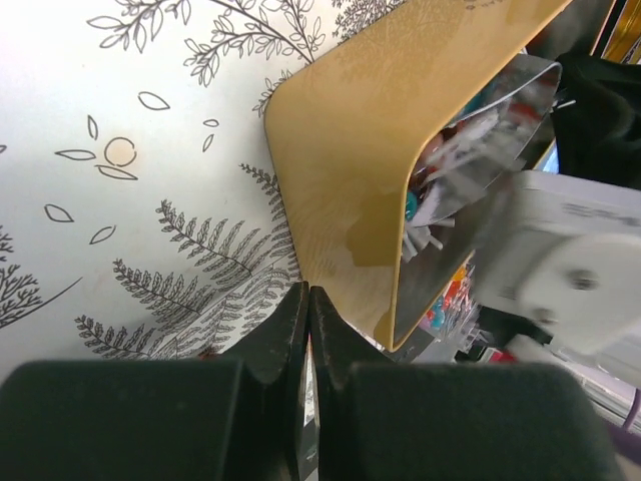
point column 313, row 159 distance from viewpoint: 114 mm.
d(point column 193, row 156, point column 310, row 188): 37 mm.
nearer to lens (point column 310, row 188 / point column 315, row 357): Point column 315, row 357.
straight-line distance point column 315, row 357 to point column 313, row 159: 59 mm.
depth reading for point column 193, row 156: 107 mm.
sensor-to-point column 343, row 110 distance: 106 mm.
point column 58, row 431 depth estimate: 30 mm.
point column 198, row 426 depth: 30 mm.
